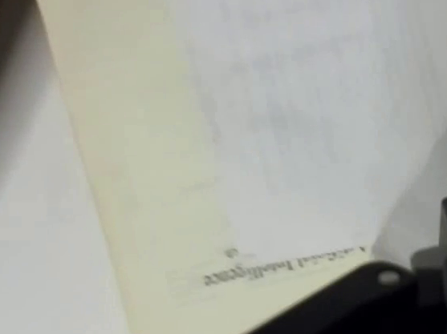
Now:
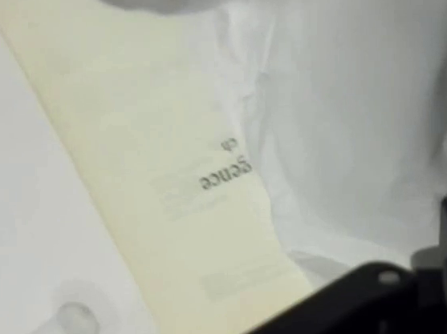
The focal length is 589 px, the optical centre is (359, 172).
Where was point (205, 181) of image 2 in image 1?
[207, 278]
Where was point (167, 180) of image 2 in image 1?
[178, 273]
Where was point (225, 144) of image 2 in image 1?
[228, 252]
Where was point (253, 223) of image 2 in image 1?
[240, 318]
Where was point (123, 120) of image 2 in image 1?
[154, 221]
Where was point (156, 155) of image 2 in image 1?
[174, 252]
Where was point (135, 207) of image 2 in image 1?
[148, 291]
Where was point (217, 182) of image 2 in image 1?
[216, 281]
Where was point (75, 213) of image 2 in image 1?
[94, 287]
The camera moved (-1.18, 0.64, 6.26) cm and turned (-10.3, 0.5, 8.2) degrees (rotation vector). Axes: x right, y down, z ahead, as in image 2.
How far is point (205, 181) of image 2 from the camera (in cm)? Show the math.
In image 1: (207, 278)
Lens distortion: small
With the camera's turn undone = (207, 278) rotated by (10.3, -0.5, -8.2) degrees = (213, 192)
Shift in y = 192 - 181 = 11 px
Pixels from centre = 192 - 172 = 20 px
Depth = (focal length · move down - pixels from centre · move ahead) / shift = (589 · 0.64 - 20 · 6.26) / 11 = (376.96 - 125.2) / 11 = 251.76 / 11 = 22.9 cm
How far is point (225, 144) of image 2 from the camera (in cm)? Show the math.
In image 1: (228, 252)
Lens distortion: small
With the camera's turn undone = (228, 252) rotated by (10.3, -0.5, -8.2) degrees = (229, 164)
Shift in y = 164 - 144 = 20 px
Pixels from centre = 164 - 172 = -8 px
Depth = (focal length · move down - pixels from centre · move ahead) / shift = (589 · 0.64 - (-8) · 6.26) / 20 = (376.96 - (-50.08)) / 20 = 427.04 / 20 = 21.4 cm
